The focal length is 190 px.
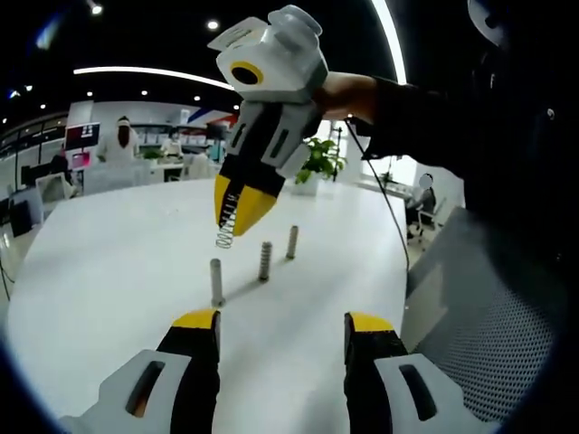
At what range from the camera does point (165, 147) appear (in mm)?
3115

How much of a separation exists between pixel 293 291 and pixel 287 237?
0.188 meters

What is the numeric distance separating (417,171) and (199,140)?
516.7 cm

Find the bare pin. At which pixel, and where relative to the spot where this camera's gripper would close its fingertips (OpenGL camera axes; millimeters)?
[215, 283], offset (-81, -6, -72)

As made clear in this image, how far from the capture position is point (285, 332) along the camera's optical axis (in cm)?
17.7

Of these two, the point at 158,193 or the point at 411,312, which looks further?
the point at 158,193

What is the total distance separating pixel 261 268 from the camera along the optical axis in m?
0.259

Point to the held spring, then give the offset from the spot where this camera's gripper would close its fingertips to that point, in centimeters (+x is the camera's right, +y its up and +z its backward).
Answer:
(227, 231), offset (-5.9, 5.0, -5.5)

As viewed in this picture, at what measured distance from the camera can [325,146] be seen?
876mm

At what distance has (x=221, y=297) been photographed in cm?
19.7

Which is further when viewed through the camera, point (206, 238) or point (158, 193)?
point (158, 193)

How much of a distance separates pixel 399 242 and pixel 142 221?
704 millimetres

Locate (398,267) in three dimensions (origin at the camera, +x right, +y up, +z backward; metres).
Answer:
(0.225, -0.090, -0.337)

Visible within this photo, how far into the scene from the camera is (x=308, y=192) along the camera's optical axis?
97.5 centimetres

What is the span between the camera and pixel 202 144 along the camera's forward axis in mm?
4206

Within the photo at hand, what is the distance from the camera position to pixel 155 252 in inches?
10.89

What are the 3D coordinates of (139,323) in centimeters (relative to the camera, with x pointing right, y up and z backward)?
(-15.9, -10.7, -13.7)

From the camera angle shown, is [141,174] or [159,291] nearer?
[159,291]

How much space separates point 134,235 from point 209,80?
14.803 feet
